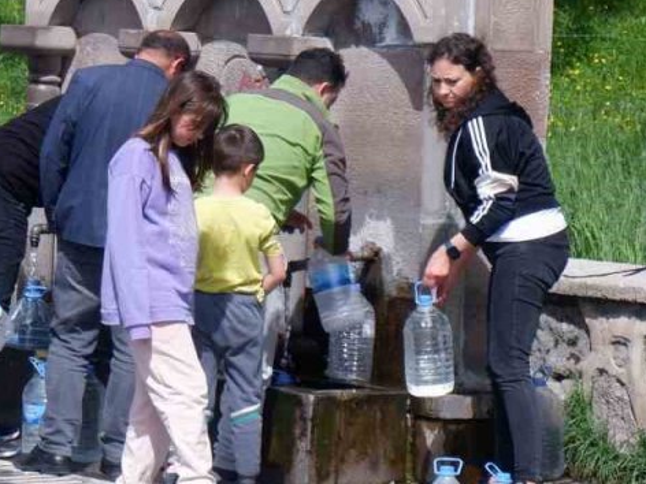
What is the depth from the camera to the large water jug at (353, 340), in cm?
1684.4
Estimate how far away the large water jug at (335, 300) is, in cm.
1675.0
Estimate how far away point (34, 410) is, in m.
17.125
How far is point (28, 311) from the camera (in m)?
17.891
